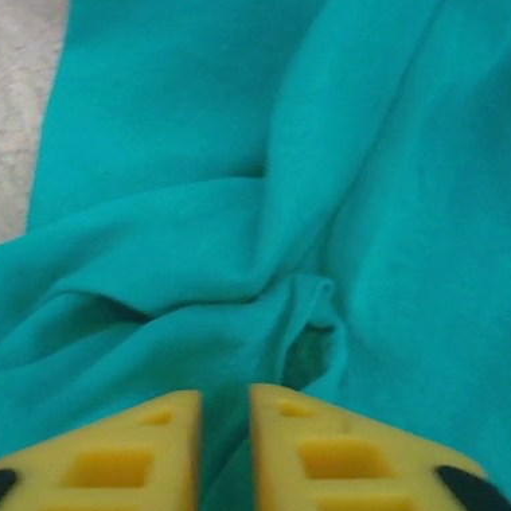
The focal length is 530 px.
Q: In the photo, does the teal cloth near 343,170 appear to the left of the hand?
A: Nope
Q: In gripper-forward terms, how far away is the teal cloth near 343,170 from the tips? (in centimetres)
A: 3.5
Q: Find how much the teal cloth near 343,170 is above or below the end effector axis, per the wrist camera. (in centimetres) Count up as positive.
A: 3.3
